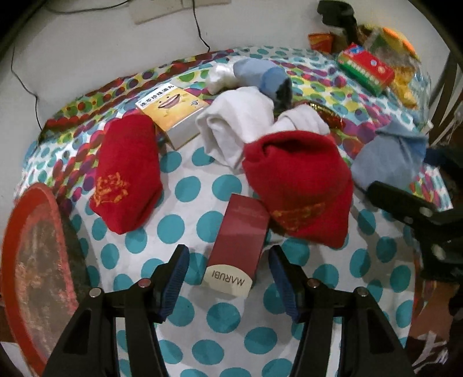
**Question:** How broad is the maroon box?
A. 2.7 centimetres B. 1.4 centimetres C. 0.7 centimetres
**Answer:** A

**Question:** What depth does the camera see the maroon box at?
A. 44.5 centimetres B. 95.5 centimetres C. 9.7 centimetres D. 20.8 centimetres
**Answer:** C

